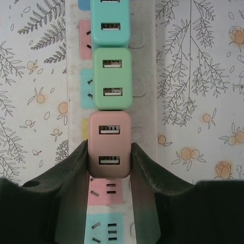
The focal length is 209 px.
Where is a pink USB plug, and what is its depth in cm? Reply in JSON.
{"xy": [109, 132], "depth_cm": 13.0}
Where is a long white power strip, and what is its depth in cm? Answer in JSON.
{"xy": [145, 73], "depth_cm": 18.0}
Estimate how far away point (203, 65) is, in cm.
21.3
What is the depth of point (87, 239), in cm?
18.1
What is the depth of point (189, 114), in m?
0.214
